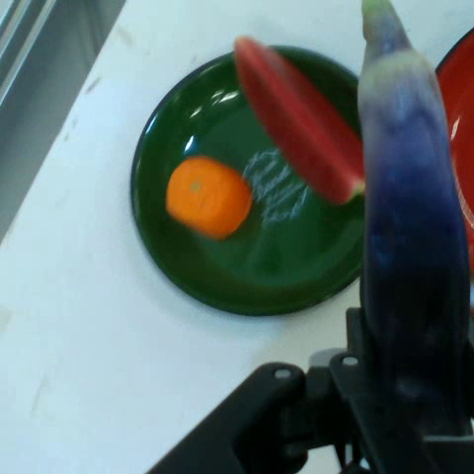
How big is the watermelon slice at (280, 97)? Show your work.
Actual span ≈ 14.0 cm
Edge pixels: (235, 44), (359, 192)
Span in pixels = √((359 - 235)² + (192 - 44)²) = 193 px
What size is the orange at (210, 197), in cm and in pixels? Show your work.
Actual span ≈ 6.7 cm
Edge pixels: (171, 177), (246, 216)
Span in pixels = √((246 - 171)² + (216 - 177)²) = 85 px
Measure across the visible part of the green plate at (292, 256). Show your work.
Actual span ≈ 20.9 cm
Edge pixels: (152, 113), (321, 300)
Span in pixels = √((321 - 152)² + (300 - 113)²) = 252 px
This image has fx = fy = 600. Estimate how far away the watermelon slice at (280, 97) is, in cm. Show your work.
Depth = focal length × actual span / span in pixels = 600 × 14.0 / 193 = 43.5 cm
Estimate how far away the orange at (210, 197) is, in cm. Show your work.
Depth = focal length × actual span / span in pixels = 600 × 6.7 / 85 = 47.3 cm
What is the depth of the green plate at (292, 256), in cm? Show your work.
Depth = focal length × actual span / span in pixels = 600 × 20.9 / 252 = 49.8 cm
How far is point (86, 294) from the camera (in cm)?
52.2
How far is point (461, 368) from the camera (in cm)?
15.1
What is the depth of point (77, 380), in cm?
51.2
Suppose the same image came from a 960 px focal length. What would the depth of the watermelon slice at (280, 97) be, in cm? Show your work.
Depth = focal length × actual span / span in pixels = 960 × 14.0 / 193 = 69.6 cm
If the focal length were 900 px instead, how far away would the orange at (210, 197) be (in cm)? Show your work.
Depth = focal length × actual span / span in pixels = 900 × 6.7 / 85 = 70.9 cm
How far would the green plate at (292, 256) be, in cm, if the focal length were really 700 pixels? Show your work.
Depth = focal length × actual span / span in pixels = 700 × 20.9 / 252 = 58.1 cm
